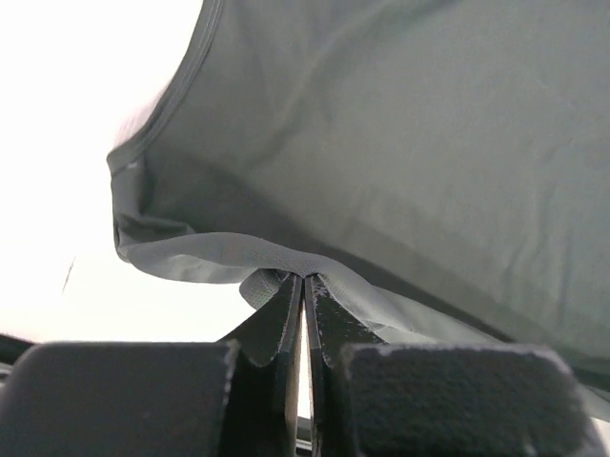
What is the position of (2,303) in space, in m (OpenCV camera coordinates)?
(-0.217, 0.049, 0.263)

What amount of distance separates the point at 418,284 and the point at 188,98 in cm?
23.0

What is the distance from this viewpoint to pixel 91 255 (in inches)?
10.45

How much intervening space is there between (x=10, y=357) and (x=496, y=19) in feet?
1.436

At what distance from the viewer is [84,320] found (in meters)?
0.276

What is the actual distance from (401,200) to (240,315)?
15.6 centimetres

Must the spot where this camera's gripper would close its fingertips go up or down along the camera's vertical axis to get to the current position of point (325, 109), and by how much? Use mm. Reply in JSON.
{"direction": "up", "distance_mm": 106}

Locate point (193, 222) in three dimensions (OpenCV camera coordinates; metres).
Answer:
(-0.083, -0.009, 0.272)

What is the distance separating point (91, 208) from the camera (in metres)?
0.257

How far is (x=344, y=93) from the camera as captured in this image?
0.266 metres

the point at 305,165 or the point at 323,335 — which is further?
the point at 305,165

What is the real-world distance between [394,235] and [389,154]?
6.4 cm

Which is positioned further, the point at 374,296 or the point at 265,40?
the point at 374,296

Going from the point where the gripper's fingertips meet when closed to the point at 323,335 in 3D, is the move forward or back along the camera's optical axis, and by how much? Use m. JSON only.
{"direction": "back", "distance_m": 0.068}

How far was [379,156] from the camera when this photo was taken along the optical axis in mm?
282

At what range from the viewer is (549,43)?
285mm

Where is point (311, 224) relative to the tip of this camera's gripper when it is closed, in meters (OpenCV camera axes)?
(0.004, -0.025, 0.136)

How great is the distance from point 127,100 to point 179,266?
11.5cm

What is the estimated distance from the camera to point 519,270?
1.090 ft

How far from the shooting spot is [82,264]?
0.872 feet

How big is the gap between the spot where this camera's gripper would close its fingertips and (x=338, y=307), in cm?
4.9

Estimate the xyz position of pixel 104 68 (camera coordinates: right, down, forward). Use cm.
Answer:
(-13.1, -10.7, 23.8)

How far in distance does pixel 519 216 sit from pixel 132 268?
1.038 ft

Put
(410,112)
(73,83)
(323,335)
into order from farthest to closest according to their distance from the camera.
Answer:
1. (410,112)
2. (73,83)
3. (323,335)

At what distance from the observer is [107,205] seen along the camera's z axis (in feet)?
0.849

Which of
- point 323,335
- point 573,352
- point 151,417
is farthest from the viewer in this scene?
point 573,352

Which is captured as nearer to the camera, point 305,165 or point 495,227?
point 305,165
